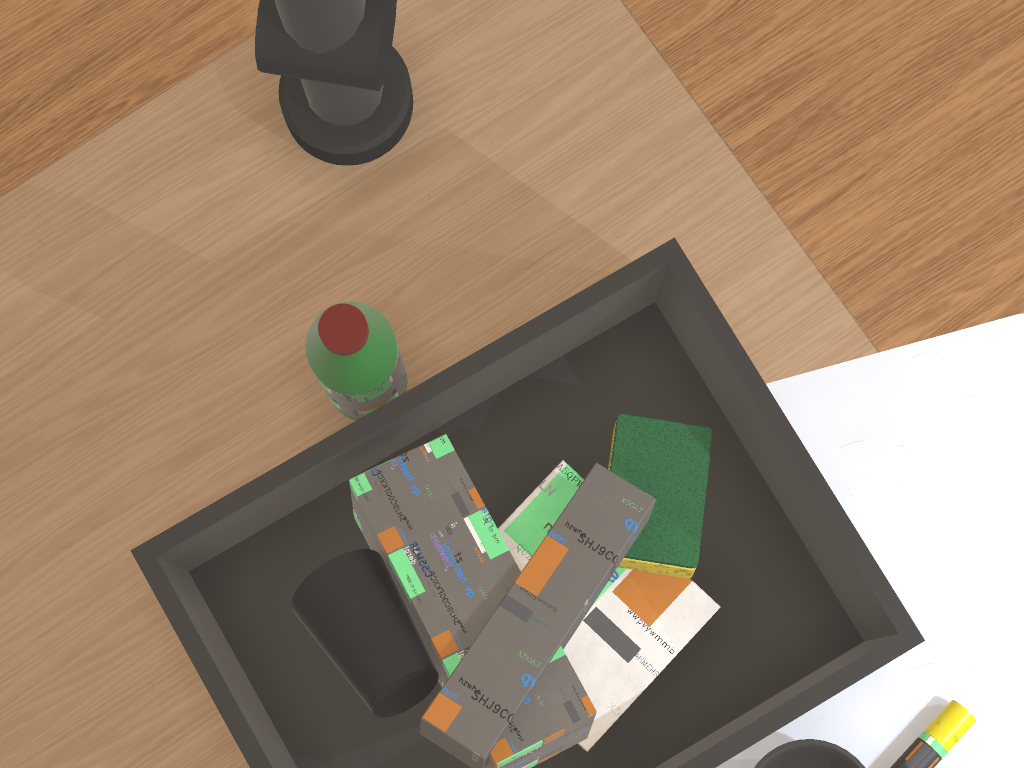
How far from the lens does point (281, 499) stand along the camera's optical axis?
122.1cm

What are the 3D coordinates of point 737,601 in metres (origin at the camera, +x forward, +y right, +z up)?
(1.276, 0.155, -0.149)

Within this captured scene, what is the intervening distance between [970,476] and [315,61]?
0.533 meters

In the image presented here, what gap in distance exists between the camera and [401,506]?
45.91 inches

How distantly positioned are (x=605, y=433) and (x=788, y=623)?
181 millimetres

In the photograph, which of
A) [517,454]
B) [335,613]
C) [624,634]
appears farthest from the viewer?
[517,454]

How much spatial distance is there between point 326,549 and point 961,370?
1.516 feet

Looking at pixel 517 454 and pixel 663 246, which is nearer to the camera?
pixel 663 246

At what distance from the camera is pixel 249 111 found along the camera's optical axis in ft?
4.406

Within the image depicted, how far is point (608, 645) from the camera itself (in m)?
1.214

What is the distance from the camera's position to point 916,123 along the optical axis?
2104 millimetres

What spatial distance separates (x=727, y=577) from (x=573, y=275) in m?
0.239

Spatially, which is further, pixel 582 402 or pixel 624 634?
pixel 582 402

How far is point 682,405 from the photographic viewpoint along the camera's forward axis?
4.267ft

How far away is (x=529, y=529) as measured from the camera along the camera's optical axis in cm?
122.8

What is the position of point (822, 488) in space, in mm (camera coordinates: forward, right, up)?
(1172, 196, -66)

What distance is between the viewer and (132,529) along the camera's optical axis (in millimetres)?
1289

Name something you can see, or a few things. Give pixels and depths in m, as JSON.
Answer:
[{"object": "box", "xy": [461, 586], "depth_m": 1.148}]
